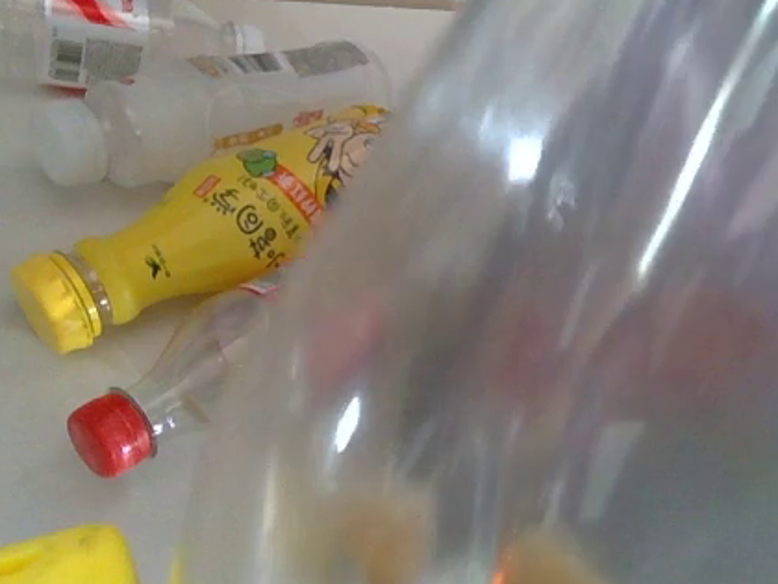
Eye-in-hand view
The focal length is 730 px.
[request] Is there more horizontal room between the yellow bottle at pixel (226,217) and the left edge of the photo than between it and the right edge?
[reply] No
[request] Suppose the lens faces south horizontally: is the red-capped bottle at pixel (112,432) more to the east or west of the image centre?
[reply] East
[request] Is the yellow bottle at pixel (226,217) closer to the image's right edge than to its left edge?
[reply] No
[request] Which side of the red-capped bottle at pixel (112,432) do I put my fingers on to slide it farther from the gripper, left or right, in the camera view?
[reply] Right
